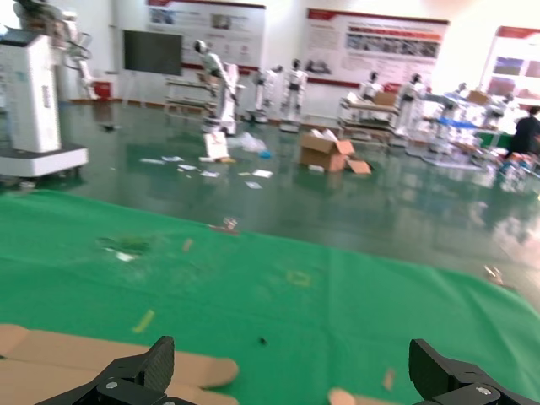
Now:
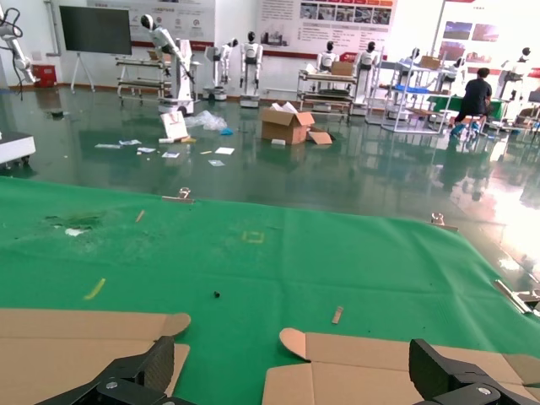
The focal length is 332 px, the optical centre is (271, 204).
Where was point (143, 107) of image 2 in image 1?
[187, 125]
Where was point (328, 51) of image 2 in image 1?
[371, 80]
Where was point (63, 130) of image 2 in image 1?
[113, 143]
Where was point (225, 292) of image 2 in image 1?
[271, 339]
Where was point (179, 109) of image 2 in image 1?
[221, 129]
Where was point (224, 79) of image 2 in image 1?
[266, 103]
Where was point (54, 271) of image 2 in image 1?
[105, 297]
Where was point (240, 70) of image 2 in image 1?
[282, 95]
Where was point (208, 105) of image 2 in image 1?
[249, 126]
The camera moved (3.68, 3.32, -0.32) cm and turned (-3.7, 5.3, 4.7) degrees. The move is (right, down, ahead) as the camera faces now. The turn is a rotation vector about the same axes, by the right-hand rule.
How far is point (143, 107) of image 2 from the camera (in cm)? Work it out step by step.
Same point in image 1: (187, 125)
Lens distortion: small
Corrected for the turn = (187, 125) rotated by (3.7, -5.3, -4.7) degrees = (144, 108)
Parallax in x = 144 - 143 = 1 px, too small to triangulate
Estimated depth: about 565.4 cm
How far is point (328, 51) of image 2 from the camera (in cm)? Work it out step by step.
Same point in image 1: (371, 80)
Lens distortion: small
Corrected for the turn = (371, 80) rotated by (3.7, -5.3, -4.7) degrees = (329, 51)
Parallax in x = 329 - 328 = 1 px, too small to triangulate
Estimated depth: about 589.6 cm
